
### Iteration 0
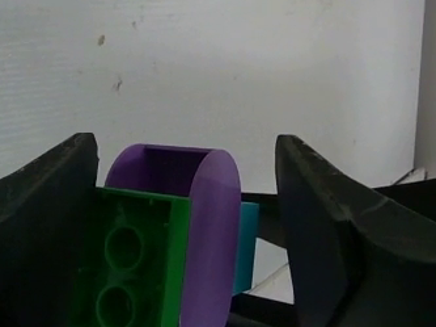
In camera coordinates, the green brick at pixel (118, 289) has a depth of 135 mm.
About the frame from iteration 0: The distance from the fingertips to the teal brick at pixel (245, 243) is 53 mm.
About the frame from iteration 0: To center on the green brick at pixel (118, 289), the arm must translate left.

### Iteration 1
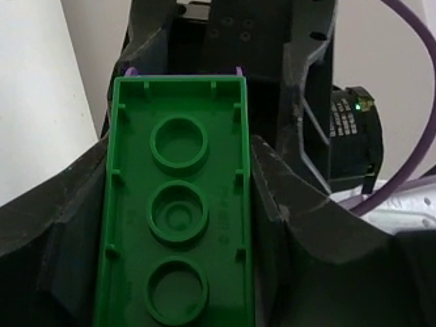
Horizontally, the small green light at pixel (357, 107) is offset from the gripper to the right.

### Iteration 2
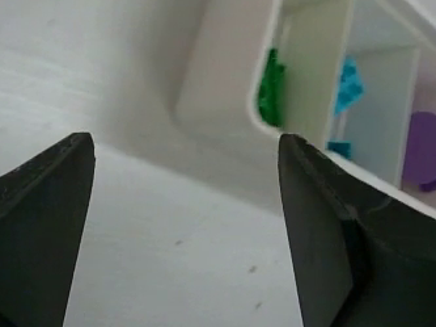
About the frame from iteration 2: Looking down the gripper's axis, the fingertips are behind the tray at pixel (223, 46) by 137 mm.
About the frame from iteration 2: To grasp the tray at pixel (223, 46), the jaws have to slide right.
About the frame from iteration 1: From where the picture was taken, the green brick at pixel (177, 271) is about 111 mm away.
